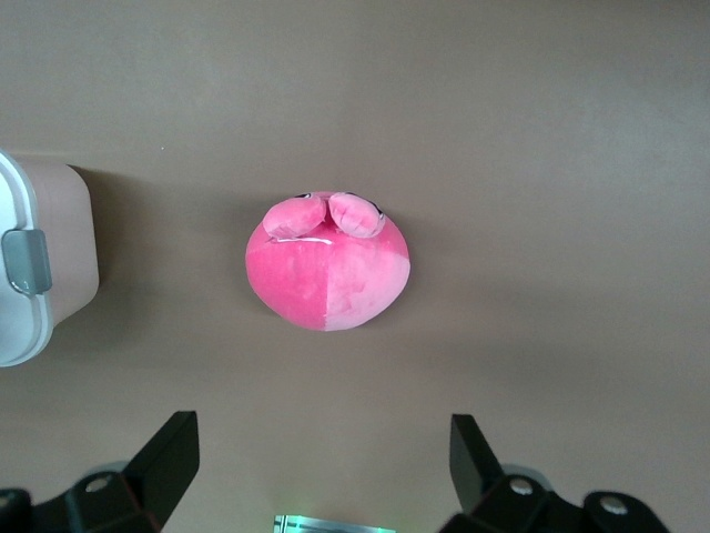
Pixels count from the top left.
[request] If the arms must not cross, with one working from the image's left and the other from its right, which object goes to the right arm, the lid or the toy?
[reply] the toy
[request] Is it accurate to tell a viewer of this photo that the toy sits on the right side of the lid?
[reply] yes
